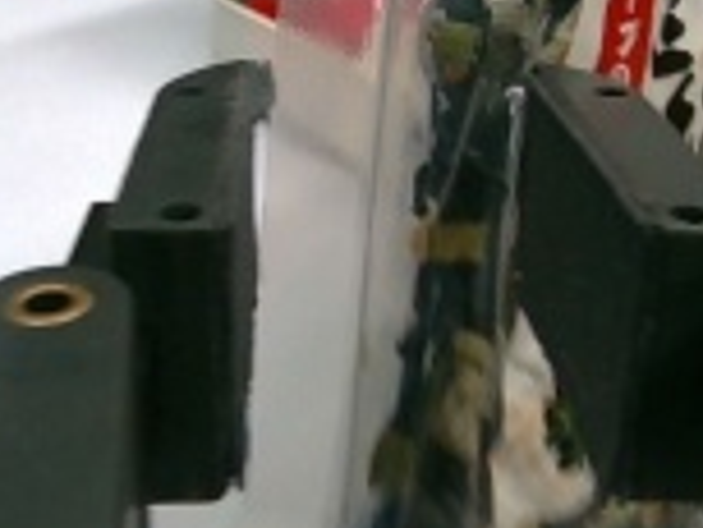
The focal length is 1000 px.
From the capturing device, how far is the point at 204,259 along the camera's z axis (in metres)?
0.08

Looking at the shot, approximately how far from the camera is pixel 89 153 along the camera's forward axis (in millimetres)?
403

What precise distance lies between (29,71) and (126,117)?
56 mm

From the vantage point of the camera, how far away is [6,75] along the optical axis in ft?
1.43

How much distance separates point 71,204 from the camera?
0.37 m

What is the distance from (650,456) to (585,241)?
1.9 cm

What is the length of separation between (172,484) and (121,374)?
0.02 m

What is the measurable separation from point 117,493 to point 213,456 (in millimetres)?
28

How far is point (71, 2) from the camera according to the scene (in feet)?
1.69

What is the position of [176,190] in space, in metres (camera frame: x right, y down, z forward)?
(-0.015, -0.006, 0.087)

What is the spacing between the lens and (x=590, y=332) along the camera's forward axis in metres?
0.09

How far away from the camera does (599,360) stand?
0.09 meters

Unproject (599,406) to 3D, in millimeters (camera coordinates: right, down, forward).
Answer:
(22, 12, 89)

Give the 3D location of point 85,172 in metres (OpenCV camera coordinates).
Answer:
(-0.106, -0.037, 0.392)

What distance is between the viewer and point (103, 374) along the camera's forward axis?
6.9 cm

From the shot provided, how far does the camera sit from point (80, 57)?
0.47 meters
